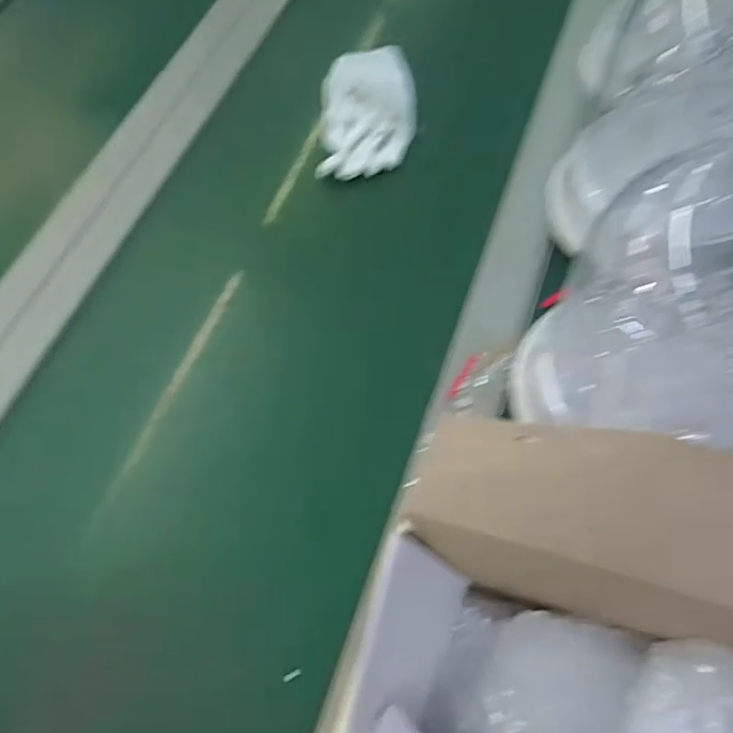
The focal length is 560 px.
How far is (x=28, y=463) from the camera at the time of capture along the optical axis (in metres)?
0.468

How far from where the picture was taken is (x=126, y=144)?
540mm

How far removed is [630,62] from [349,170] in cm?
22.6

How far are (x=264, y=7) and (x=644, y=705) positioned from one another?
0.694m

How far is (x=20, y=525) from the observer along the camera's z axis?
1.524 ft

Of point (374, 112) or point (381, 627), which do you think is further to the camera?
point (374, 112)

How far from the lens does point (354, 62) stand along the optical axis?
1.753 ft

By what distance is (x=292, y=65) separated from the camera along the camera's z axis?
0.603m

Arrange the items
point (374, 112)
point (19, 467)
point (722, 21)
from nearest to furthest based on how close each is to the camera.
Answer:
point (722, 21) < point (19, 467) < point (374, 112)

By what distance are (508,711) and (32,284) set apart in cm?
46.5

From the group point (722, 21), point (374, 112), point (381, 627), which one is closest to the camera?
point (381, 627)

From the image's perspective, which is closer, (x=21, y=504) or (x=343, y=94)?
(x=21, y=504)

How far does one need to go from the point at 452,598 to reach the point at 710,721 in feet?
0.369

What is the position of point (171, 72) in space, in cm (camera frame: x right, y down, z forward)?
(-19.9, -30.0, 57.4)

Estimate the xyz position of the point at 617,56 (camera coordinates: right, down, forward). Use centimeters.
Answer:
(14.9, -18.4, 33.4)

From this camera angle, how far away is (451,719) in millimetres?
253

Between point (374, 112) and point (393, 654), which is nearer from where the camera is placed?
point (393, 654)

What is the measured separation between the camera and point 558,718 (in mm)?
251

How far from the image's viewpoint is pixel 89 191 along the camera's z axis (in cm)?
51.6

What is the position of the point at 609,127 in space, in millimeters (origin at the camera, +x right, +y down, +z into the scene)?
(170, -167, 394)

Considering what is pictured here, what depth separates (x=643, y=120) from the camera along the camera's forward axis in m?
0.376

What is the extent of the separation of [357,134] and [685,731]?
0.468 meters

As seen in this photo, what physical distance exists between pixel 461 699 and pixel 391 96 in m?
0.476
